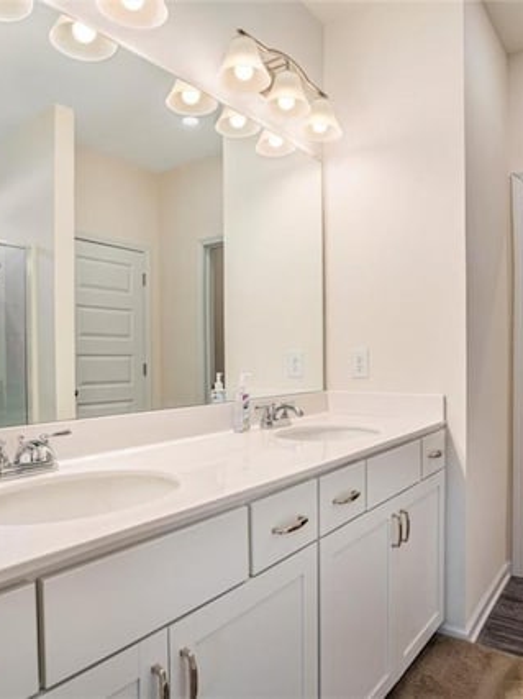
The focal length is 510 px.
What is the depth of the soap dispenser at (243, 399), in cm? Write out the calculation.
Edges: (242, 372), (242, 432)
Physical size ≈ 20.5 cm
Size in pixels = 432 − 372 = 60 px
Distance = focal length × physical size / size in pixels = 510 × 20.5 / 60 = 174.2 cm
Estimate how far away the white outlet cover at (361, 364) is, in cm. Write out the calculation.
Edges: (360, 346), (361, 378)
Physical size ≈ 13.9 cm
Size in pixels = √((361 − 360)² + (378 − 346)²) = 32 px
Distance = focal length × physical size / size in pixels = 510 × 13.9 / 32 = 221.5 cm
